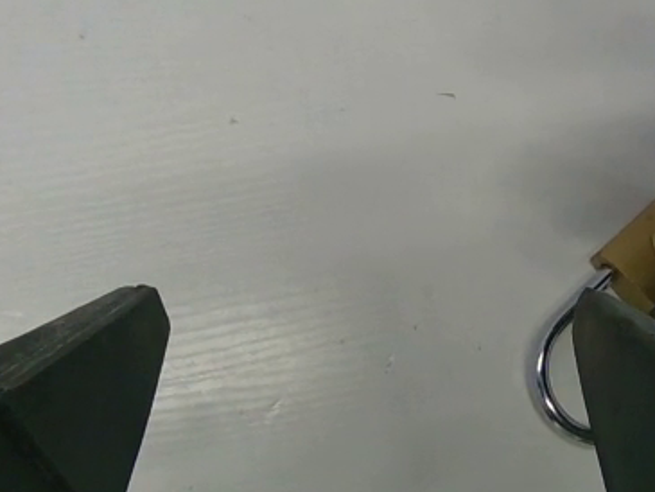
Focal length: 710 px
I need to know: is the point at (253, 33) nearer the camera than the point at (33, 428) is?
no
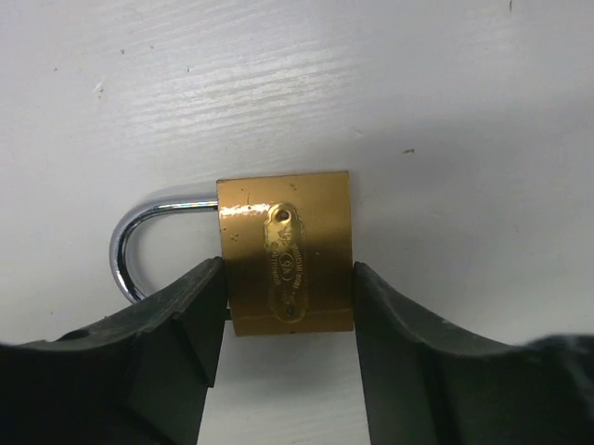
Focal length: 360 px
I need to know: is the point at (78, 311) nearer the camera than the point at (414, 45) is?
no
